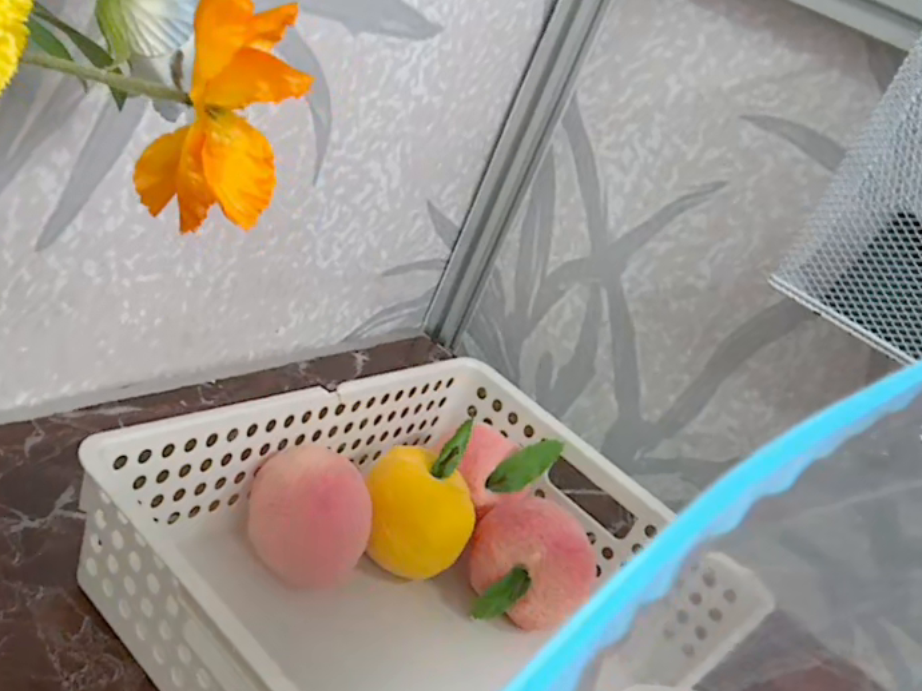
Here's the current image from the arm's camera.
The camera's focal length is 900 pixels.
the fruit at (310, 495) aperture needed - 7.0 cm.
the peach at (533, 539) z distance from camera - 54.2 cm.
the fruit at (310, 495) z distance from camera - 49.3 cm.
